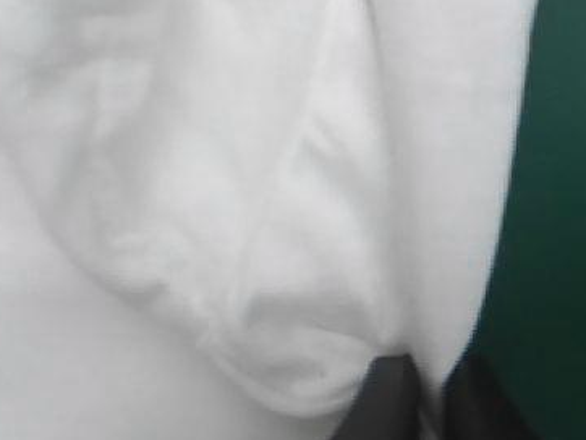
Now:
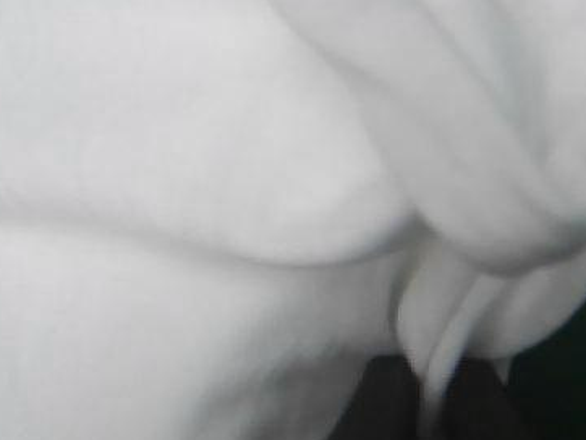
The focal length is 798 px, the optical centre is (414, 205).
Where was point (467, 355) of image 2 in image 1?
moved
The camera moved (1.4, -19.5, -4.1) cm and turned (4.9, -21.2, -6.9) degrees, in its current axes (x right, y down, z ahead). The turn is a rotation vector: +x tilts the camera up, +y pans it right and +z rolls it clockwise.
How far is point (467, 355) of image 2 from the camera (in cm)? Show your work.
Same point in image 1: it moved, so can't triangulate
Depth ≈ 11.6 cm
